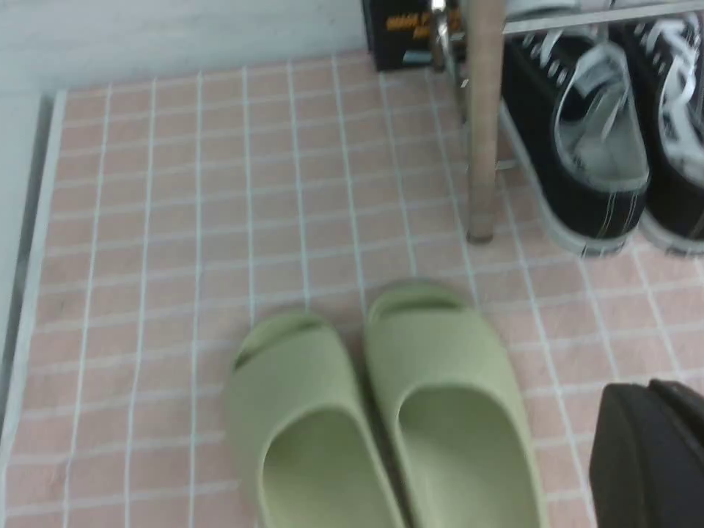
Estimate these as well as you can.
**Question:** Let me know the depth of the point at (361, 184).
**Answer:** 638 mm

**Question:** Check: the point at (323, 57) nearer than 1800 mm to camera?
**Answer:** Yes

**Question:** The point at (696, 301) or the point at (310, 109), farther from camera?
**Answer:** The point at (310, 109)

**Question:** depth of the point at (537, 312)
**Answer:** 547 mm

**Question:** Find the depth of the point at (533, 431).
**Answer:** 497 mm

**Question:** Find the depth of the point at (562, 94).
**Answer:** 463 mm

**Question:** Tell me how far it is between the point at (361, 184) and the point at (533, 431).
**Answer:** 280 mm

